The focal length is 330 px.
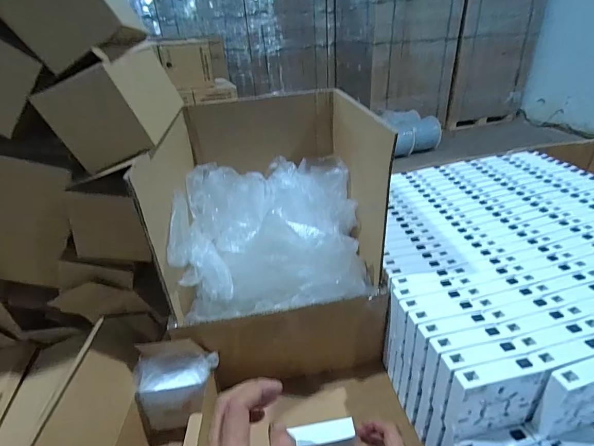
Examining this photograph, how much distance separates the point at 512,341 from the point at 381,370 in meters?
0.22

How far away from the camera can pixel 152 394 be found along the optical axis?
1.397 ft

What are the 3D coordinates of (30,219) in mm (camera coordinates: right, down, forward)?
(-332, -4, 416)

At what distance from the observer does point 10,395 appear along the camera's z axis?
41.6 centimetres

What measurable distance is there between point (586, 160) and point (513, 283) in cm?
66.7

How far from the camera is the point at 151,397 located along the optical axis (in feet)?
1.40

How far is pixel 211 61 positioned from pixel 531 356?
8.928 feet

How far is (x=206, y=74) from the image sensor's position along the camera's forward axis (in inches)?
97.25

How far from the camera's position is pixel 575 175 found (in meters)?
0.69

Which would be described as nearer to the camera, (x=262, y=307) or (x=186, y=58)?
(x=262, y=307)

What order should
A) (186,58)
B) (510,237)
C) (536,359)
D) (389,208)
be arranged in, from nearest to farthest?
(536,359) → (510,237) → (389,208) → (186,58)

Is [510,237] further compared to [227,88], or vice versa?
[227,88]

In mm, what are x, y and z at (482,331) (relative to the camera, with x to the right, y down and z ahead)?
(208, 122, 374)

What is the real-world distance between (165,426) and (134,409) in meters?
0.06

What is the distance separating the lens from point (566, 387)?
12.57 inches

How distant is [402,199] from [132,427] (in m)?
0.56

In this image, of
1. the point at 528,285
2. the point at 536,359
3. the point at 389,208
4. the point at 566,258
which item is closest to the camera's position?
the point at 536,359

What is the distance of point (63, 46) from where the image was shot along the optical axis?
0.38m

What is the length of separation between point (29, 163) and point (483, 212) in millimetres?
681

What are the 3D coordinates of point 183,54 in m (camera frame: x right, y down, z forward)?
(-0.823, -1.222, 2.420)

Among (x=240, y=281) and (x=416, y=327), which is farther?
(x=240, y=281)

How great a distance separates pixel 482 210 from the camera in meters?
0.61

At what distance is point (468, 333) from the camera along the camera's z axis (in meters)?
0.37
